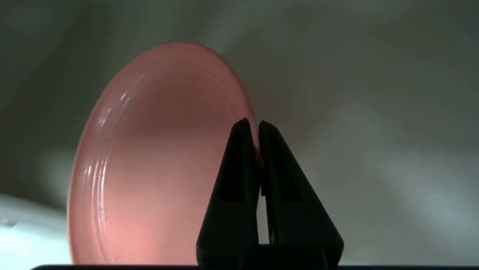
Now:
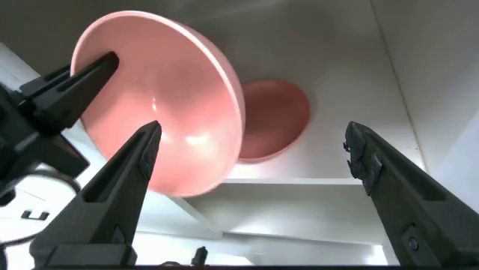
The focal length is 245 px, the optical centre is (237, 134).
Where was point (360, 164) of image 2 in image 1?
on the gripper
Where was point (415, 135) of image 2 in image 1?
out of view
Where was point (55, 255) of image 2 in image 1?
on the gripper
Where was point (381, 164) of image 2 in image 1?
on the gripper
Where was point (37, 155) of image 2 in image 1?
out of view
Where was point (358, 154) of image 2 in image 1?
on the gripper
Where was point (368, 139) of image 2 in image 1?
on the gripper
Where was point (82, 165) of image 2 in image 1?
out of view
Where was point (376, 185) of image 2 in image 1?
on the gripper
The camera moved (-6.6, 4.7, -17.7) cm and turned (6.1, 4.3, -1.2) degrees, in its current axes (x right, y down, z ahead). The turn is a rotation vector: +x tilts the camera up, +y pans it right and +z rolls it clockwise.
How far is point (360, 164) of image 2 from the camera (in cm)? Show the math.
Same point in image 1: it moves with the camera, so can't triangulate
Estimated depth ≈ 11.4 cm
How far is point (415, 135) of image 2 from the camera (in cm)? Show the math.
Same point in image 1: out of view, so can't triangulate
Estimated depth ≈ 32.9 cm
